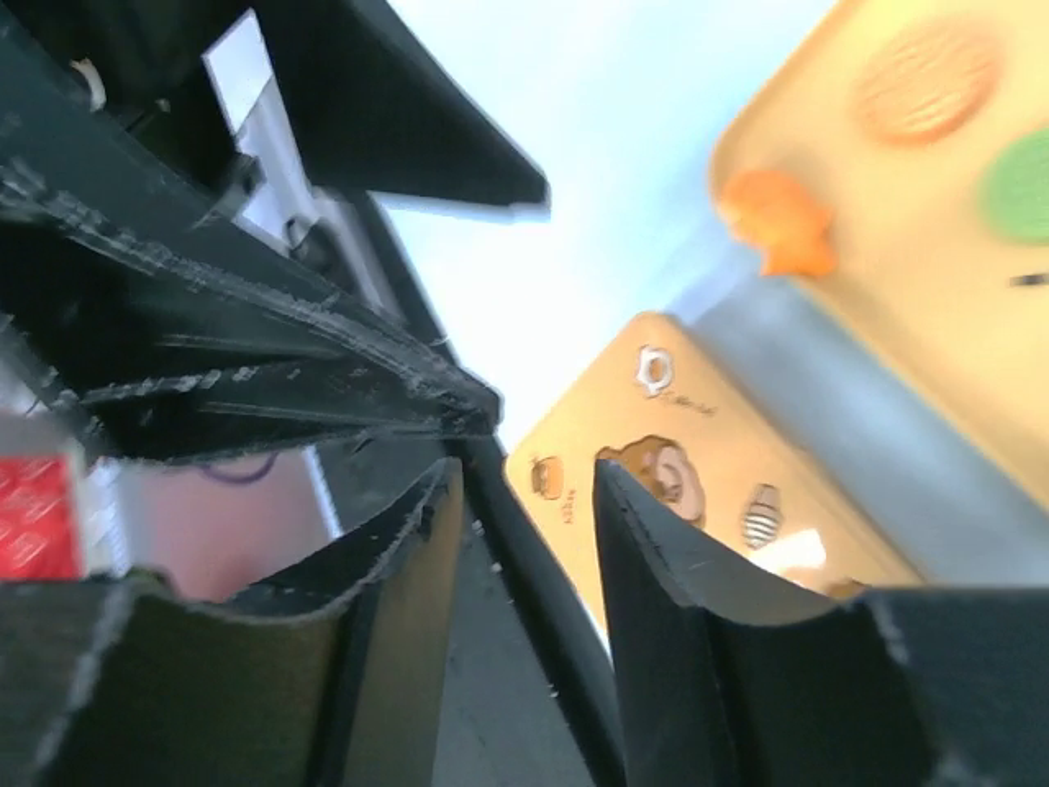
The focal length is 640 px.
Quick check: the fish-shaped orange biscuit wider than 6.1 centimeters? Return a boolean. false
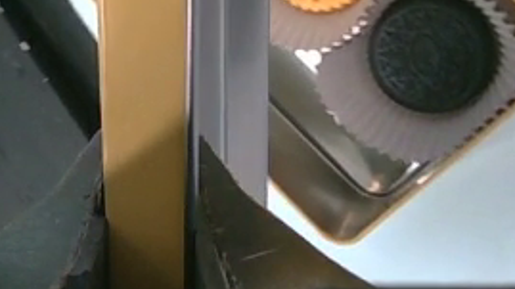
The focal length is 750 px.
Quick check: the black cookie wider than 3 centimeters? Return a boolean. true
